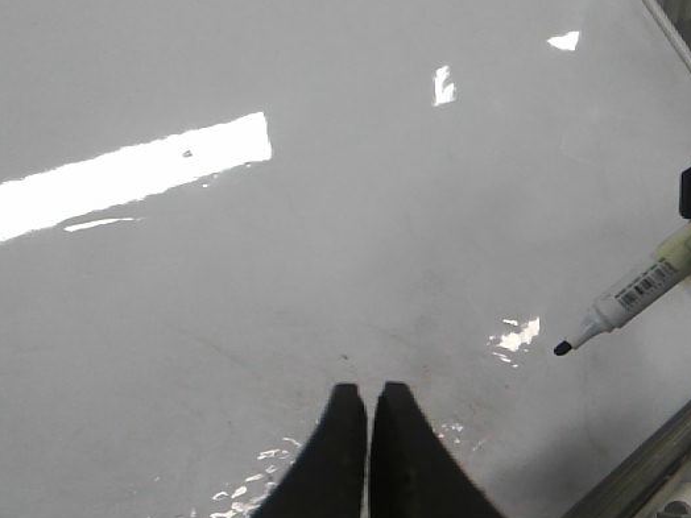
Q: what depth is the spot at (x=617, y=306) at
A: ~25.1 cm
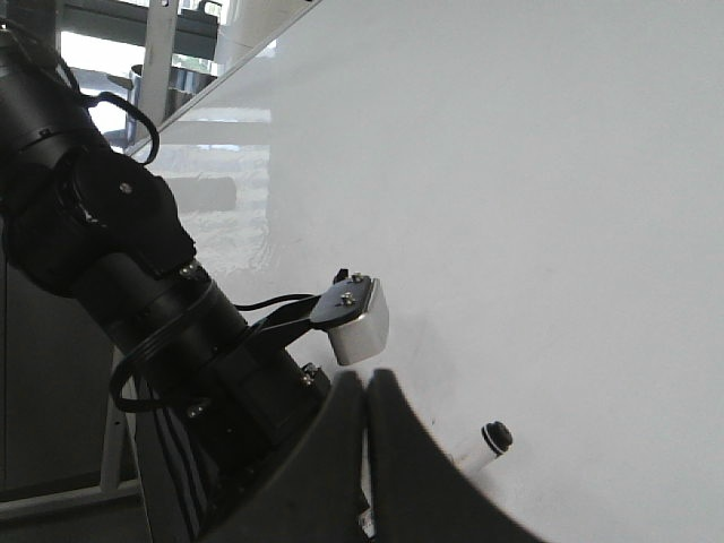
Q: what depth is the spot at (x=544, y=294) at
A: ~35.2 cm
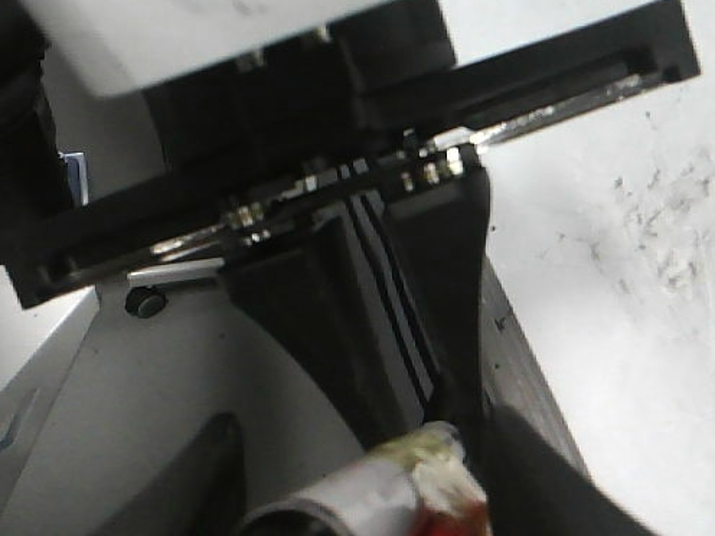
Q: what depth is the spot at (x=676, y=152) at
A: ~25.2 cm
